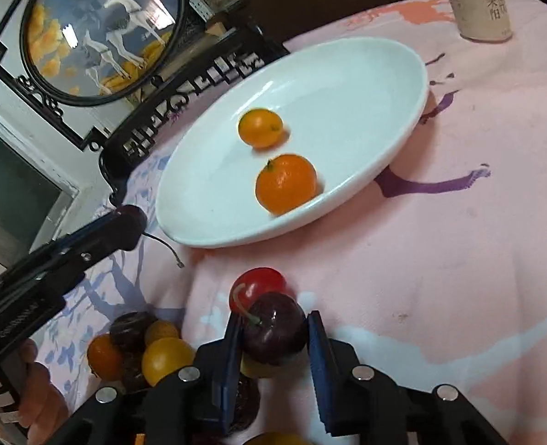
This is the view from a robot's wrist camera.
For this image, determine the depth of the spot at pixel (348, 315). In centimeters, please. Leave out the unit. 12.7
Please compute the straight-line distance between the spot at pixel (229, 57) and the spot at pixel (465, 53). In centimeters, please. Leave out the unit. 33.5
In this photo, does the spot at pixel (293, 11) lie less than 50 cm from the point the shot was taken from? no
